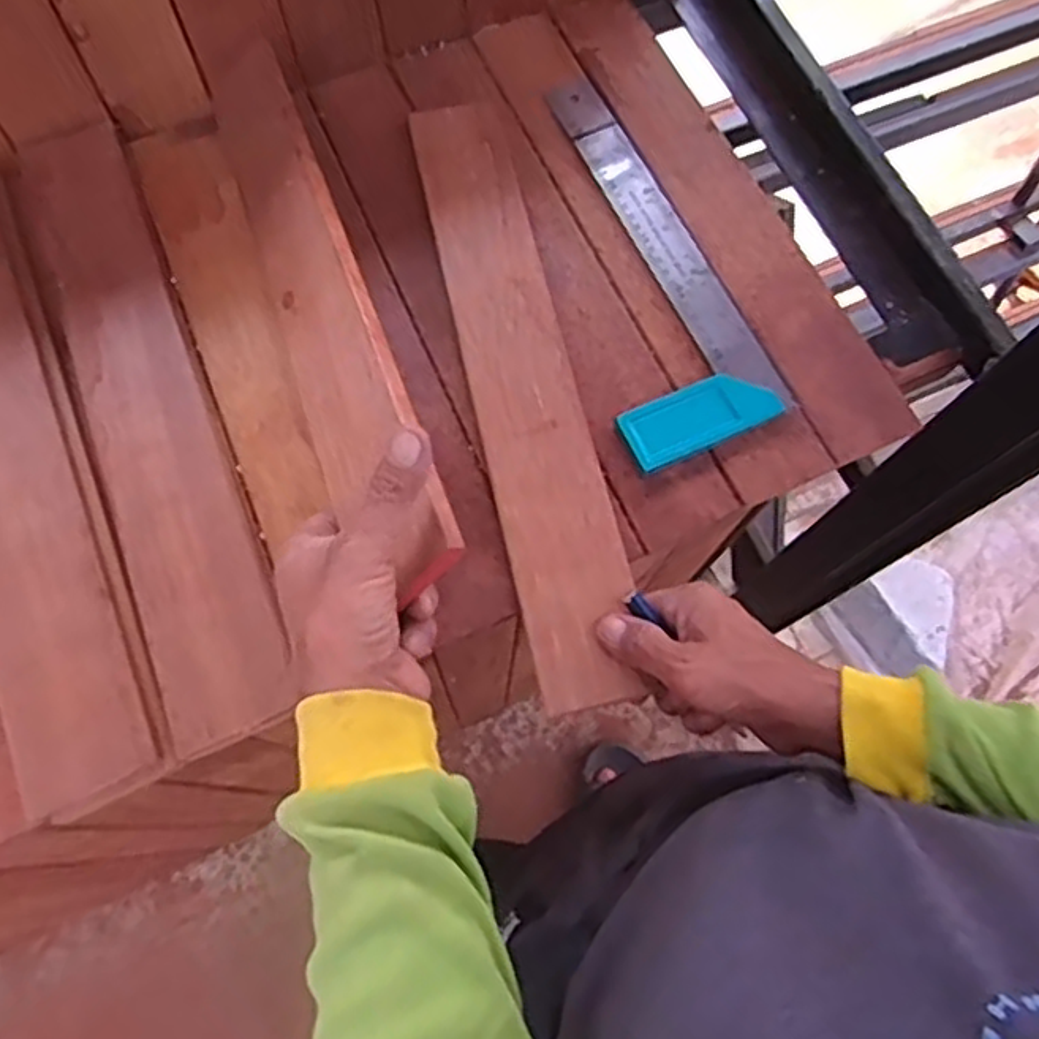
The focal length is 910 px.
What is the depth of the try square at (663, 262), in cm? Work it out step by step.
Edges: (577, 77), (789, 412)
Physical size ~ 26.8 cm
Size in pixels = sqrt((789 - 577)**2 + (412 - 77)**2) = 396 px
Distance from the camera = focal length * physical size / size in pixels = 910 * 26.8 / 396 = 61.6 cm
